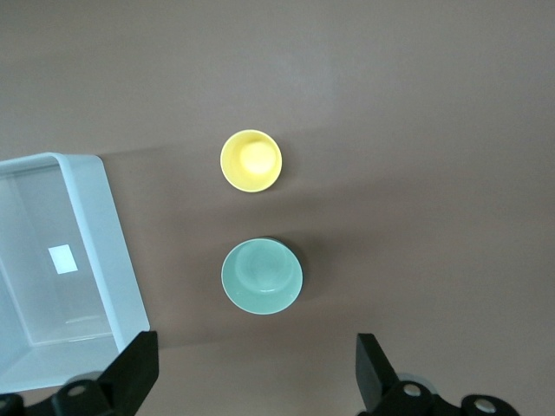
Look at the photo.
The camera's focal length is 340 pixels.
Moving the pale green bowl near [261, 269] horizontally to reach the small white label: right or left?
Left

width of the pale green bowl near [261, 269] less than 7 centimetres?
Nope

